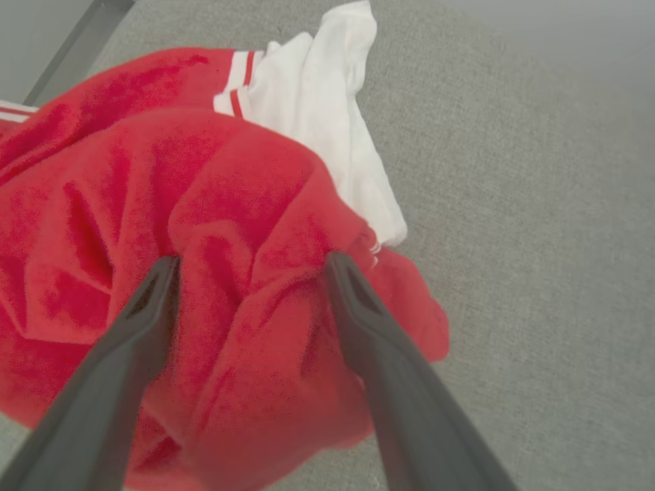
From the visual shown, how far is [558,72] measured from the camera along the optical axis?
10.18 inches

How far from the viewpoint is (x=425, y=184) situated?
212mm

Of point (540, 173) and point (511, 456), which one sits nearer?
point (511, 456)

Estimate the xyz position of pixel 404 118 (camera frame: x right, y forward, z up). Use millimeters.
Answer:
(44, 220, 75)

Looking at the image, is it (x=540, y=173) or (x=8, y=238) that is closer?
(x=8, y=238)

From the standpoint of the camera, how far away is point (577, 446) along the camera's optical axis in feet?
0.65

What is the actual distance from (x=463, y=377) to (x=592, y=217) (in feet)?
0.41

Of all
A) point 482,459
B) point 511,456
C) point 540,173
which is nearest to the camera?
point 482,459

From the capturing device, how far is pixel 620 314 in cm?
21.9

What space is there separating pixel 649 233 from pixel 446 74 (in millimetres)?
154

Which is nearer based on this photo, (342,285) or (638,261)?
(342,285)

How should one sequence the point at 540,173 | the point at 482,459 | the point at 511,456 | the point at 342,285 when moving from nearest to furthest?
the point at 482,459 < the point at 342,285 < the point at 511,456 < the point at 540,173

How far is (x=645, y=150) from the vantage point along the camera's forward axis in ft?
0.84

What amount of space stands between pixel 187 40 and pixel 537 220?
9.18 inches

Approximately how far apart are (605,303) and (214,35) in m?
0.28

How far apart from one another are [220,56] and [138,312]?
5.97 inches

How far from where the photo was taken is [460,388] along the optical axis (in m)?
0.19

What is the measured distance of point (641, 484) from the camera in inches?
7.93

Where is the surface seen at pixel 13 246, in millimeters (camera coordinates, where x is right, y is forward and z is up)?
(-107, 108, 0)

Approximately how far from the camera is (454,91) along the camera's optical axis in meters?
0.23

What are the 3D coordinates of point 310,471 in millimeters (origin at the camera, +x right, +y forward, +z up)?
(-8, 170, -105)

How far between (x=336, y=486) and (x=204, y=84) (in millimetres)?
203

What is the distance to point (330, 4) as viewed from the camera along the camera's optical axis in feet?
0.78
